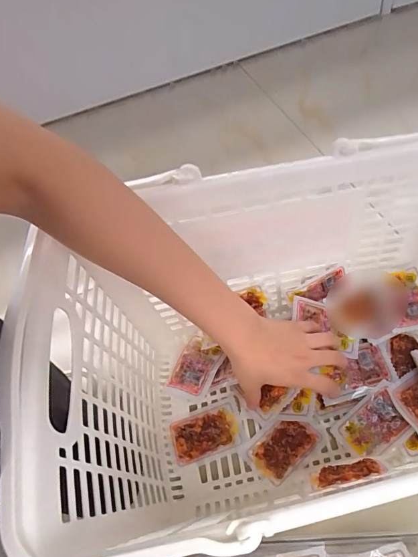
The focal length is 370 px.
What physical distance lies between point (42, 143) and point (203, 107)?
0.643 m

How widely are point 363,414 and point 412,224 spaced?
233 mm

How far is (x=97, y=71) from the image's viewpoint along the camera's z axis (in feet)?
3.551

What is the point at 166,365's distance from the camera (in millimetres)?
502

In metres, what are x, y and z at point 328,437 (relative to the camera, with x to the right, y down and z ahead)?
(0.144, 0.194, 0.407)

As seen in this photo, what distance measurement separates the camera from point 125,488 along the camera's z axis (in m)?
0.330

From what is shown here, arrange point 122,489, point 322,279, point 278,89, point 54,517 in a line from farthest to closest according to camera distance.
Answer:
1. point 278,89
2. point 322,279
3. point 122,489
4. point 54,517

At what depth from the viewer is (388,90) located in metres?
0.793

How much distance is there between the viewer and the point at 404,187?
38.7 cm

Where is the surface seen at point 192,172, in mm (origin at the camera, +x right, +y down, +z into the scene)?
(-9, -93, 376)

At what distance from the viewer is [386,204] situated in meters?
0.405

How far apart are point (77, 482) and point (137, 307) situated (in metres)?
0.222

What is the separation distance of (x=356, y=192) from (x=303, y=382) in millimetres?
213

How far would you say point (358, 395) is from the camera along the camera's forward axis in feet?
1.327

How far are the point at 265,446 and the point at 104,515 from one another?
0.636 ft

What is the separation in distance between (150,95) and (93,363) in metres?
0.692

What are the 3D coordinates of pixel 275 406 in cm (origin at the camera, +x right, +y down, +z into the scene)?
(8.1, 15.6, 42.1)

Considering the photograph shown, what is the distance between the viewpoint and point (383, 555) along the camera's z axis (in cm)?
30.1

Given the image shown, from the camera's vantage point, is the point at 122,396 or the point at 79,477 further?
the point at 122,396

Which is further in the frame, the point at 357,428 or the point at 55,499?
the point at 357,428

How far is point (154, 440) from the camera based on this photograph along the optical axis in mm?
420

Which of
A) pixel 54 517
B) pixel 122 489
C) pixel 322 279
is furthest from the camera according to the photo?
pixel 322 279

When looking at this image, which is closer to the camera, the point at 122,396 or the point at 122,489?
the point at 122,489
